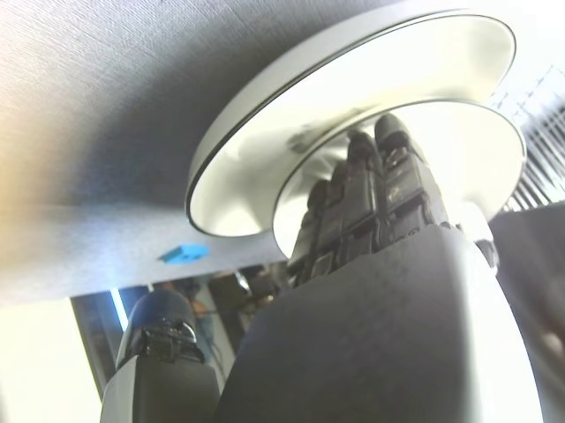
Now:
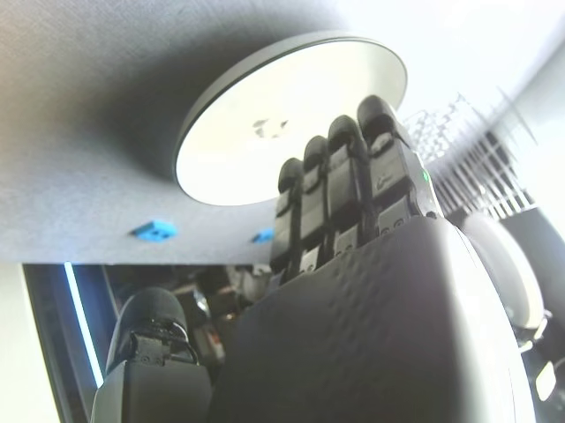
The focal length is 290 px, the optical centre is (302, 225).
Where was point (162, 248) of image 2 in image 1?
[196, 263]
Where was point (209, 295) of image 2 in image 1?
[249, 277]
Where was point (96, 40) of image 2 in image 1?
[40, 66]
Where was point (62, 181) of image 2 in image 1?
[62, 233]
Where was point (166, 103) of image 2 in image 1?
[171, 133]
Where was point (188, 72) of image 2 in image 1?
[195, 89]
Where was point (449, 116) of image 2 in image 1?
[533, 91]
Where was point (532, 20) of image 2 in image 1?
out of view
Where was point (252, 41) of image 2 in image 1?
[287, 31]
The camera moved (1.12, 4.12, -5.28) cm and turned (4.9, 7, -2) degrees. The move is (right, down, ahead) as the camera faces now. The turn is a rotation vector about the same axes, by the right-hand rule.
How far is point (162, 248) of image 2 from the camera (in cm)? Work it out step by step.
In image 1: (196, 263)
Lens distortion: small
Corrected for the turn = (196, 263) rotated by (-4.9, -7, 2) degrees = (150, 287)
Shift in y = 287 - 248 = 39 px
Pixels from centre = 287 - 225 = 62 px
Depth = (focal length · move down - pixels from centre · move ahead) / shift = (290 · 4.12 - 62 · (-5.28)) / 39 = (1194.8 - (-327.36)) / 39 = 1522.16 / 39 = 39.0 cm
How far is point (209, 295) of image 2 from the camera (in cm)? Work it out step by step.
In image 1: (249, 277)
Lens distortion: small
Corrected for the turn = (249, 277) rotated by (-4.9, -7, 2) degrees = (208, 303)
Shift in y = 303 - 295 = 8 px, too small to triangulate
Depth ≈ 258.4 cm
